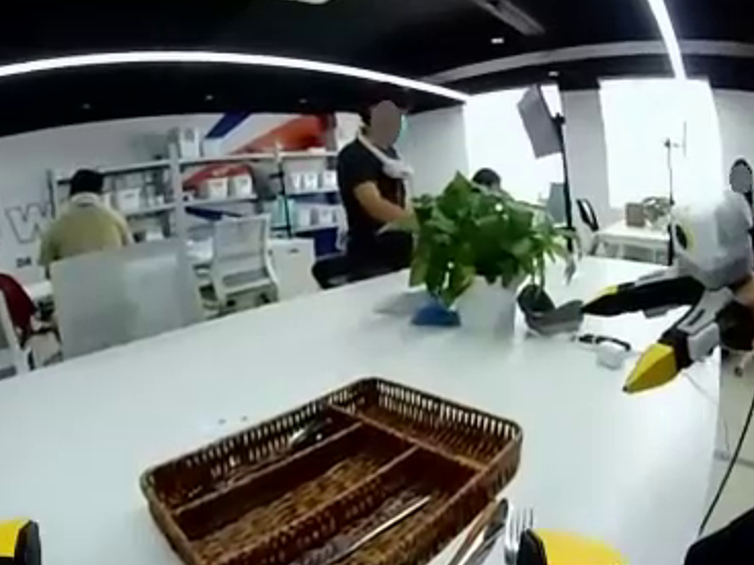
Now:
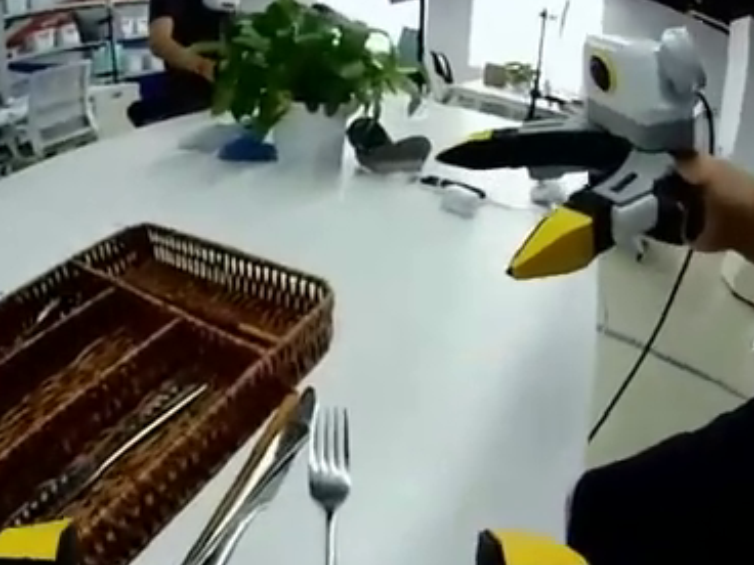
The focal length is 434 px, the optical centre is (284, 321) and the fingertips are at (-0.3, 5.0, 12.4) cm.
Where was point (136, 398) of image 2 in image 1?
[381, 500]
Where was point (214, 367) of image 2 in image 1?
[436, 484]
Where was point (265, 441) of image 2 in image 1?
[475, 530]
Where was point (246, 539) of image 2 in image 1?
out of view
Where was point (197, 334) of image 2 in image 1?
[429, 458]
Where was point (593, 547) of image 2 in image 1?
out of view
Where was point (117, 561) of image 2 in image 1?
out of view
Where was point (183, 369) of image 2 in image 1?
[416, 483]
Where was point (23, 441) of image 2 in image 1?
[299, 522]
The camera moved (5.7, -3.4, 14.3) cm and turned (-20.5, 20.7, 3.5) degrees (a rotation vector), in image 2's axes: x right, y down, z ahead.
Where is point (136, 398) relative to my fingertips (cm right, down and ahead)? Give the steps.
In image 1: (381, 500)
Lens distortion: too large to triangulate
Depth by eye ≈ 30.0 cm
Right of the camera ≈ -10.8 cm
Down from the camera ≈ 5.6 cm
From the fingertips = (right, down, depth) - fingertips = (-10.8, 5.6, 30.0) - (-0.3, 5.0, 12.4) = (-10.5, 0.6, 17.6) cm
If I closed now, would that point be between the fingertips? no
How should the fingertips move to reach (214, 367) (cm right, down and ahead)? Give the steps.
In image 1: (436, 484)
Lens distortion: too large to triangulate
Depth by eye ≈ 32.2 cm
Right of the camera = (x - centre x) · depth / focal length = (214 - 284) · 32.2 / 434 = -5.2 cm
Down from the camera = (y - centre y) · depth / focal length = (367 - 321) · 32.2 / 434 = 3.4 cm
From the fingertips = (right, down, depth) - fingertips = (-5.2, 3.4, 32.2) - (-0.3, 5.0, 12.4) = (-4.9, -1.6, 19.8) cm
If I closed now, would that point be between the fingertips? no
